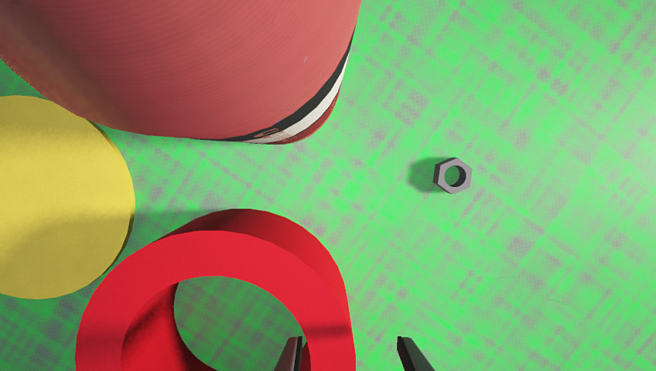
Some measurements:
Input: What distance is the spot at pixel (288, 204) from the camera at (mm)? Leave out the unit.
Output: 178
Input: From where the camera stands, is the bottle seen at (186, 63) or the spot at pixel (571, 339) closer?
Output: bottle seen at (186, 63)
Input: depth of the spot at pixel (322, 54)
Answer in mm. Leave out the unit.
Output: 49
